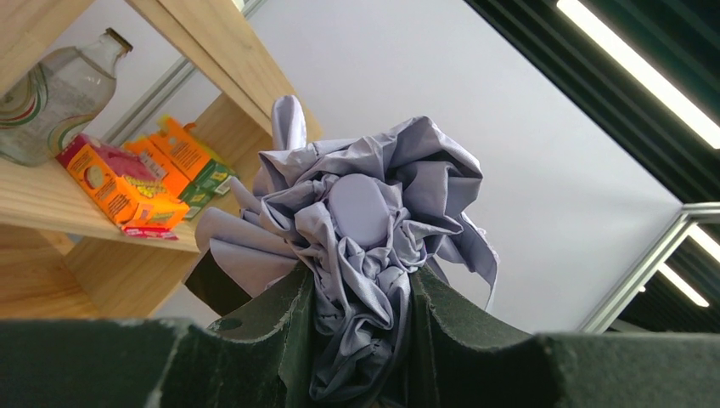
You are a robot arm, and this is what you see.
farther of the spot at pixel [663, 61] and the spot at pixel [575, 76]	spot at pixel [575, 76]
depth at the spot at pixel [250, 200] (mm)	136
the spot at pixel [75, 263] distance from viewpoint (mm)	644
viewer distance to the spot at pixel [667, 292] (mm)	3398
